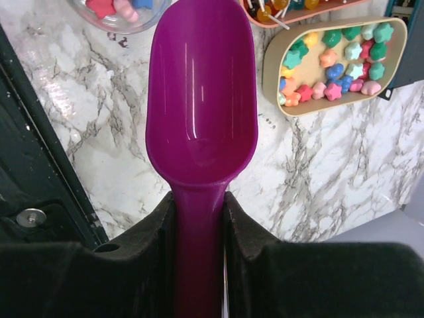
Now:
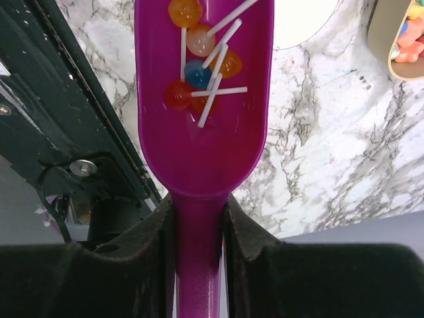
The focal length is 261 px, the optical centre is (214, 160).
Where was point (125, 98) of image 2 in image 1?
[78, 145]
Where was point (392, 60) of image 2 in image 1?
[282, 105]
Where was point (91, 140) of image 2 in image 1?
[41, 188]
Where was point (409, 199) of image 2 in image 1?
[332, 222]
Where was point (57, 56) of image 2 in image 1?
[17, 110]
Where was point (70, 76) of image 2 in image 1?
[27, 127]
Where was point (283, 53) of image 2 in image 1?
hidden
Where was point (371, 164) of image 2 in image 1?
[293, 192]
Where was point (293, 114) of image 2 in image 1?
hidden
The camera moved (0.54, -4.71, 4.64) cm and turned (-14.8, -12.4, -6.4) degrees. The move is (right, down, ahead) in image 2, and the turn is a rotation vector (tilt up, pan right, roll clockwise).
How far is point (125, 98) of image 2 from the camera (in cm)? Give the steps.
Match in image 1: (78, 145)
Lens distortion: small
Corrected for the turn = (78, 145) rotated by (14.8, 12.4, 6.4) degrees = (144, 67)
Disparity in y = 67 - 98 = -31 px
Pixels from centre = 67 - 160 = -93 px
Depth = (focal length · move down - pixels from centre · move ahead) / disparity = (261 · (-4.71) - (-93) · 4.64) / (-31) = (-1229.31 - (-431.52)) / (-31) = -797.79 / (-31) = 25.7 cm
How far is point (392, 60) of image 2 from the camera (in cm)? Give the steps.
Match in image 1: (282, 105)
Lens distortion: small
Corrected for the turn = (282, 105) rotated by (14.8, 12.4, 6.4) degrees = (369, 33)
Disparity in y = 33 - 60 = -27 px
Pixels from centre = 33 - 160 = -127 px
Depth = (focal length · move down - pixels from centre · move ahead) / disparity = (261 · (-4.71) - (-127) · 4.64) / (-27) = (-1229.31 - (-589.28)) / (-27) = -640.03 / (-27) = 23.7 cm
